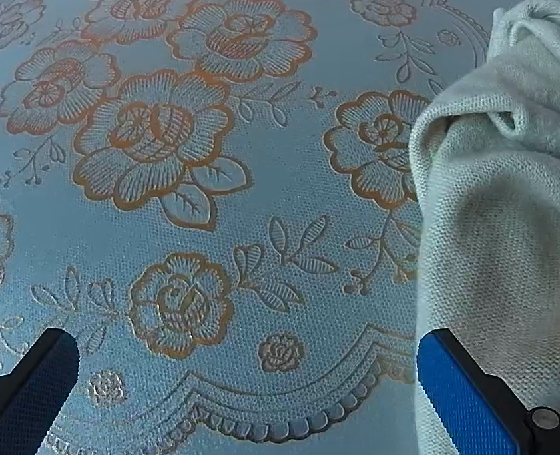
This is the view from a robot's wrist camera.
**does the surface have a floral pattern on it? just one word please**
yes

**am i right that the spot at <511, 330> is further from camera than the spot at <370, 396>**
no

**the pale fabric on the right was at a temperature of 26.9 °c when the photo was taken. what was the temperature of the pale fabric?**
the pale fabric was at 26.9 °c.

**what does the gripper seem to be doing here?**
probably handling or folding a cloth

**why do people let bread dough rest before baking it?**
resting gives the yeast time to make gas so the dough rises and the bread turns out lighter.

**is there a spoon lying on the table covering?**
no, there isn't one

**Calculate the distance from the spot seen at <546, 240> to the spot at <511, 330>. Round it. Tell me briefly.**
Roughly 0.06 m in a straight line.

